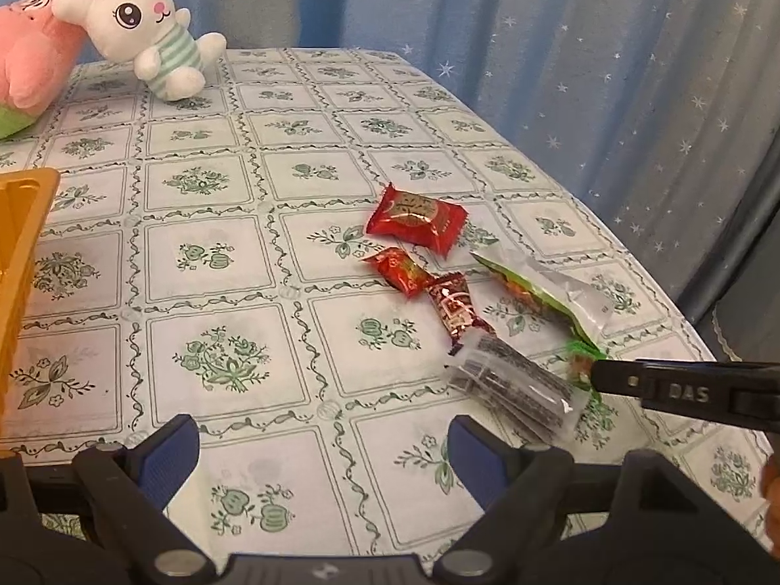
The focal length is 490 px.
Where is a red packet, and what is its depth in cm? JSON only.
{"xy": [412, 218], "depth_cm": 34.6}
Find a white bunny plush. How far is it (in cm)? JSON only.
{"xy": [135, 22], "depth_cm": 40.7}
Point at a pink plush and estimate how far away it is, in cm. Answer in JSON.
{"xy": [14, 58], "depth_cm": 34.5}
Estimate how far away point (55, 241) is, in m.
0.32
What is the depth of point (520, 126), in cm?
85.4
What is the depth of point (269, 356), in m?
0.28
